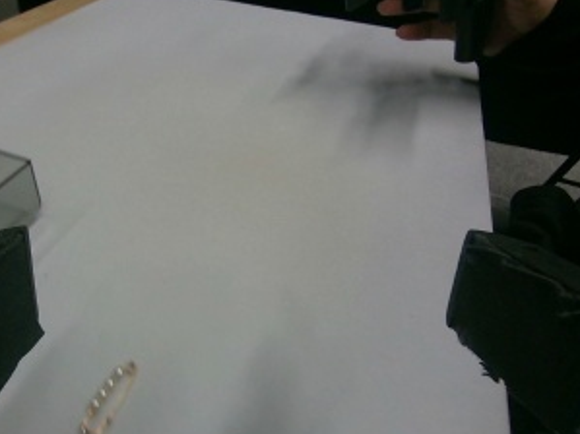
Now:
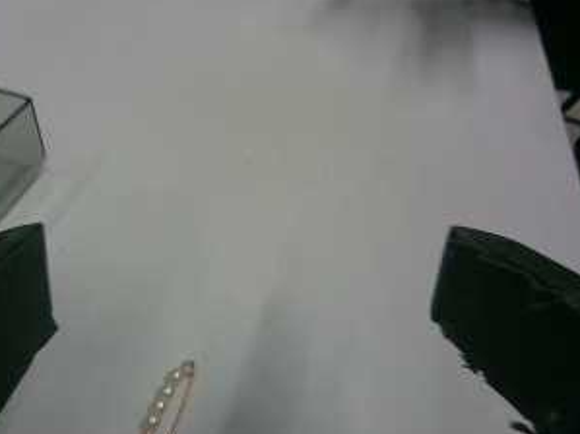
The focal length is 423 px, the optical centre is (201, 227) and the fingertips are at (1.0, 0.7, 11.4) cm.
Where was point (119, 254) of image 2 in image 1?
[91, 281]
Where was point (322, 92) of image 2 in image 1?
[279, 154]
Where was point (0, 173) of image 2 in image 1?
[4, 216]
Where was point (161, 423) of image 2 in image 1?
[103, 408]
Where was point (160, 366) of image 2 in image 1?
[109, 366]
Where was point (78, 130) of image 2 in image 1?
[71, 186]
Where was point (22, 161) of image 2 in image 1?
[22, 208]
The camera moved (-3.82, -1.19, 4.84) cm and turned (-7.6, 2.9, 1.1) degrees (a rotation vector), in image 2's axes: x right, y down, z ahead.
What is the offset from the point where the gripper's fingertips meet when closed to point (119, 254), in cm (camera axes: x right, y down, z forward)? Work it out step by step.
Same point in image 1: (91, 281)
Lens distortion: small
Without the rotation = (91, 281) rotated by (7.6, -2.9, -1.1) degrees = (69, 227)
Parallax in x = 69 - 119 = -50 px
Pixels from centre = 69 - 201 = -132 px
Depth = (focal length * move right - pixels from centre * move ahead) / parallax = (423 * (-3.82) - (-132) * 4.84) / (-50) = (-1615.86 - (-638.88)) / (-50) = -976.98 / (-50) = 19.5 cm
Right of the camera = (x - centre x) * depth / focal length = (119 - 201) * 19.5 / 423 = -3.8 cm
Down from the camera = (y - centre y) * depth / focal length = (254 - 227) * 19.5 / 423 = 1.2 cm
From the fingertips = (right, down, depth) - fingertips = (-3.8, 1.2, 19.5) - (1.0, 0.7, 11.4) = (-4.8, 0.5, 8.1) cm
If I closed now, would that point be between the fingertips? no
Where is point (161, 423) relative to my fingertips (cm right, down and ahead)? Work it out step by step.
Same point in image 1: (103, 408)
Lens distortion: small
Without the rotation = (103, 408) rotated by (7.6, -2.9, -1.1) degrees = (88, 349)
Parallax in y = 349 - 423 = -74 px
Pixels from centre = 349 - 227 = 122 px
Depth = (focal length * move down - pixels from centre * move ahead) / parallax = (423 * (-1.19) - 122 * 4.84) / (-74) = (-503.37 - 590.48) / (-74) = -1093.85 / (-74) = 14.8 cm
Right of the camera = (x - centre x) * depth / focal length = (161 - 201) * 14.8 / 423 = -1.4 cm
Down from the camera = (y - centre y) * depth / focal length = (423 - 227) * 14.8 / 423 = 6.9 cm
From the fingertips = (right, down, depth) - fingertips = (-1.4, 6.9, 14.8) - (1.0, 0.7, 11.4) = (-2.4, 6.2, 3.4) cm
If I closed now, would that point be between the fingertips? no
